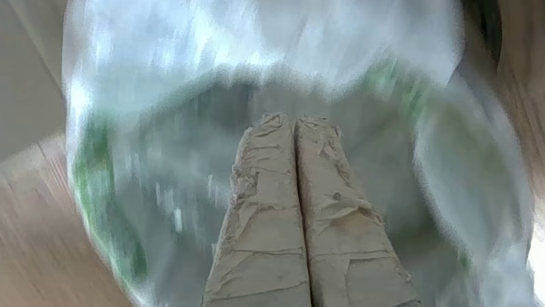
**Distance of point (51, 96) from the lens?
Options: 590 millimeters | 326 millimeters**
590 millimeters

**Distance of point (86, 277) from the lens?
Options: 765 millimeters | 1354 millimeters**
765 millimeters

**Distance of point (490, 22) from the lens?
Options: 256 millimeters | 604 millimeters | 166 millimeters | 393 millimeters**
393 millimeters

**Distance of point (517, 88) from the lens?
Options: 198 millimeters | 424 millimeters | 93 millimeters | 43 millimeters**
424 millimeters

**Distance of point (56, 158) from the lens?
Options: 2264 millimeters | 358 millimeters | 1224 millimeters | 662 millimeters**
662 millimeters

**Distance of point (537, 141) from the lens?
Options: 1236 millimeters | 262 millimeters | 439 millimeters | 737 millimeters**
439 millimeters

